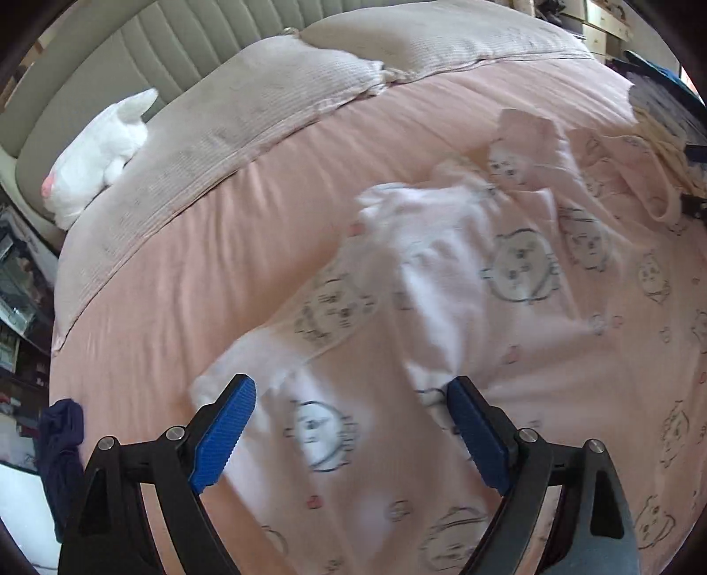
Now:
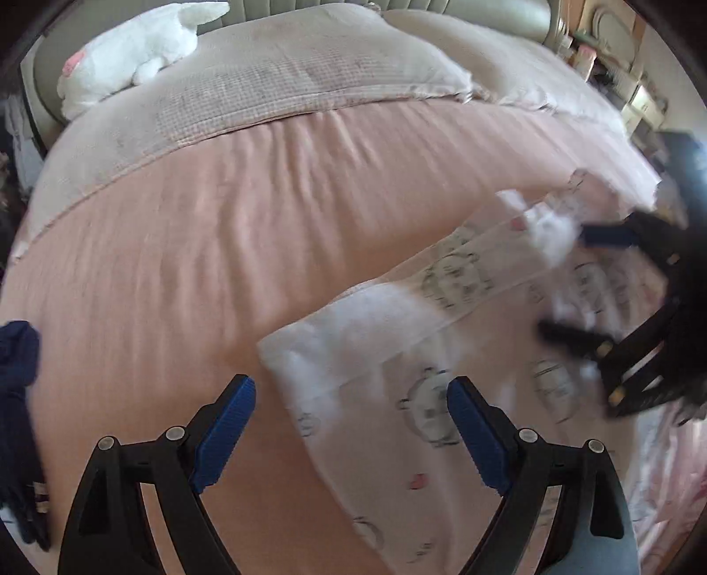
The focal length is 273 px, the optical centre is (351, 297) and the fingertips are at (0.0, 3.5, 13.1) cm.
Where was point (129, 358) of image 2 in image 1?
[133, 413]
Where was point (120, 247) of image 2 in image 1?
[119, 332]
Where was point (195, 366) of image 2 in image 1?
[165, 413]
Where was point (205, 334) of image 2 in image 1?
[168, 389]
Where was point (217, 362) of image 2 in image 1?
[175, 408]
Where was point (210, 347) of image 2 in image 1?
[171, 398]
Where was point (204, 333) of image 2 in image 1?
[168, 388]
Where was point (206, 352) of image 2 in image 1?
[170, 402]
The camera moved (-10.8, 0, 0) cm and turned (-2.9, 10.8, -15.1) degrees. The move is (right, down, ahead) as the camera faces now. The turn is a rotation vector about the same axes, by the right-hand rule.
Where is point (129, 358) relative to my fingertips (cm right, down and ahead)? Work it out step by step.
Match in image 1: (133, 413)
Lens distortion: too large to triangulate
Depth ≈ 14.4 cm
Right of the camera ≈ -16.1 cm
Down from the camera ≈ 4.5 cm
Offset = (right, down, depth) - fingertips = (-16.1, 4.5, 14.4) - (0.0, 3.5, 13.1) = (-16.1, 1.0, 1.3) cm
Is that point where the fingertips would close? no
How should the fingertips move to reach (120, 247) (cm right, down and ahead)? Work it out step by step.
Match in image 1: (119, 332)
Lens distortion: too large to triangulate
Depth ≈ 18.7 cm
Right of the camera ≈ -22.1 cm
Down from the camera ≈ -4.7 cm
Offset = (right, down, depth) - fingertips = (-22.1, -4.7, 18.7) - (0.0, 3.5, 13.1) = (-22.1, -8.2, 5.6) cm
Is that point where the fingertips would close? no
